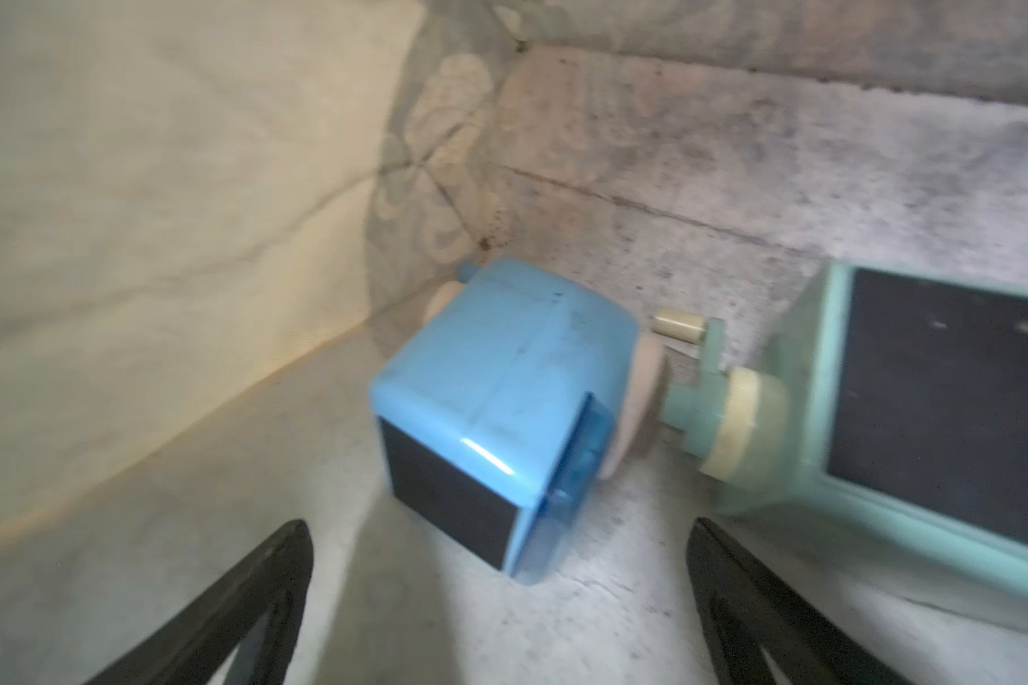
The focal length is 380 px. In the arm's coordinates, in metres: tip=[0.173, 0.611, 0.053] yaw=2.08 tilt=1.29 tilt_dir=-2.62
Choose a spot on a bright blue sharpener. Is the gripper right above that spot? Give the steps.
Bright blue sharpener: at (500, 393)
Going straight down, the gripper lands at: (506, 586)
Gap right in the picture ≈ -0.001 m
Gap up in the picture ≈ 0.029 m
Picture right, in the arm's axes = (cos(yaw), sin(yaw)) = (cos(2.08), sin(2.08)) = (-0.487, 0.873)
Picture up, in the arm's axes = (-sin(yaw), cos(yaw)) = (-0.873, -0.487)
Move = gap right × picture right + gap up × picture up = -0.001 × (-0.487, 0.873) + 0.029 × (-0.873, -0.487) = (-0.025, -0.015) m
Goal = tip + move = (0.173, 0.611) + (-0.025, -0.015) = (0.148, 0.596) m
Distance to move = √((-0.025)² + (-0.015)²) = 0.029 m
Lined up (within 0.02 m)? 0.029 ≥ 0.02, so no
